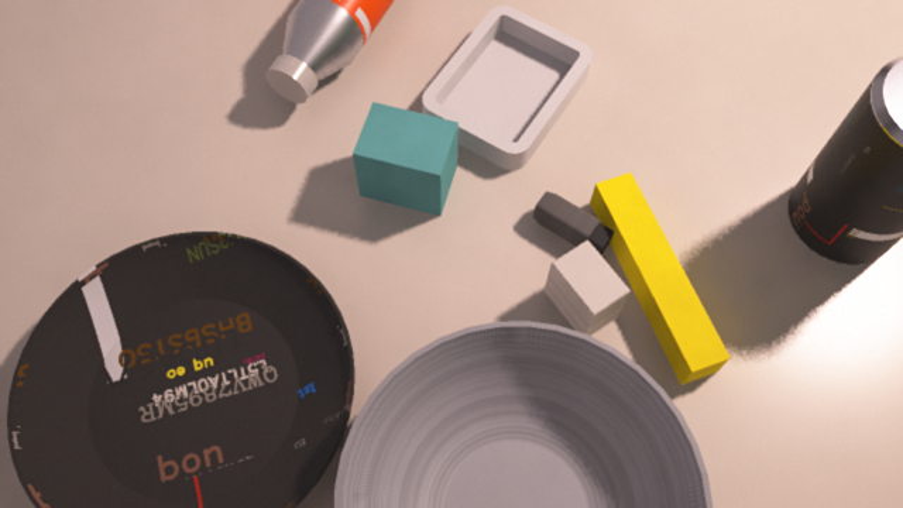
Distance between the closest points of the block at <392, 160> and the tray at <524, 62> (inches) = 0.6 inches
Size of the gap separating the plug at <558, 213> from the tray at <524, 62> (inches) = 1.2 inches
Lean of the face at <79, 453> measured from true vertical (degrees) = 60 degrees
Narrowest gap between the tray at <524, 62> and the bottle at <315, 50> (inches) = 2.1 inches
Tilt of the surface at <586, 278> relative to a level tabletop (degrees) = 0 degrees
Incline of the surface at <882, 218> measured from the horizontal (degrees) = 90 degrees
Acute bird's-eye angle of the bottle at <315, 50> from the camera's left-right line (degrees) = 64 degrees
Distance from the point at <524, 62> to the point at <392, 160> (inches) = 5.6 inches
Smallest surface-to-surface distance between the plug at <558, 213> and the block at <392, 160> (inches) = 2.2 inches
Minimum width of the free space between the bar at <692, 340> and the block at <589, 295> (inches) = 0.6 inches
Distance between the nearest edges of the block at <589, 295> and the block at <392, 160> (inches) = 3.1 inches
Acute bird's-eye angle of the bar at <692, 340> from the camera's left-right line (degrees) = 70 degrees
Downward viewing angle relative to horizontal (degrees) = 64 degrees
